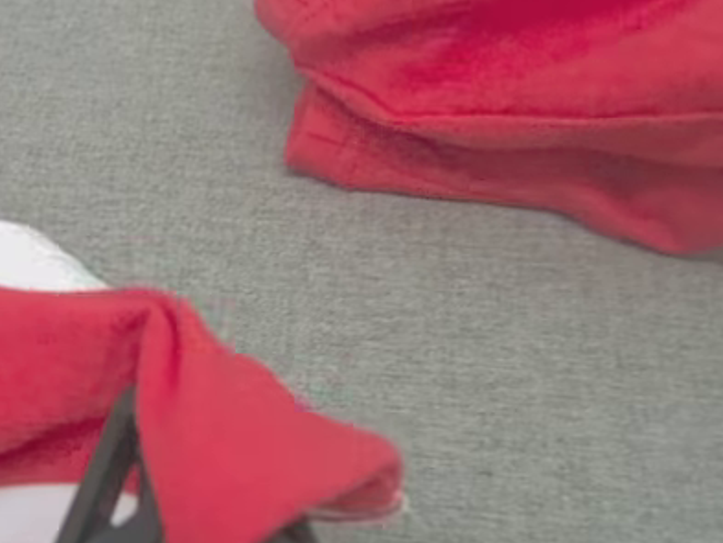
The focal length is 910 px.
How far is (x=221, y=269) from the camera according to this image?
211 millimetres

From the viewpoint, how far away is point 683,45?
0.191m

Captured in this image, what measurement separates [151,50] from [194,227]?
0.065 meters

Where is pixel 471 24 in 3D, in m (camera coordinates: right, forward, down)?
(0.023, 0.205, -0.053)

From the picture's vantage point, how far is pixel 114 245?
21.2cm

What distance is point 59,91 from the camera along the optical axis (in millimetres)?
240

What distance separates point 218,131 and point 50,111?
4.7 centimetres

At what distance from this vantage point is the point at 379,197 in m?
0.225

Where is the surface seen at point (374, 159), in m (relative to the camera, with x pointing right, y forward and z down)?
(0.003, 0.220, -0.026)

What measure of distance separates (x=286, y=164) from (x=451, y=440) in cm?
7.9

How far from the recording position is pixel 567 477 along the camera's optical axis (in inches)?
7.58

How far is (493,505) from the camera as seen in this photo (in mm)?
188

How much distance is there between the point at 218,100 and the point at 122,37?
39 mm

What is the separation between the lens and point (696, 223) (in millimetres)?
212

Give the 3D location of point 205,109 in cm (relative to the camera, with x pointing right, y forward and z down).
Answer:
(-4.1, 23.8, -4.3)

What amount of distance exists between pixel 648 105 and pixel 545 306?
48 mm

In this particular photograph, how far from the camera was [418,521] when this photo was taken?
0.608ft
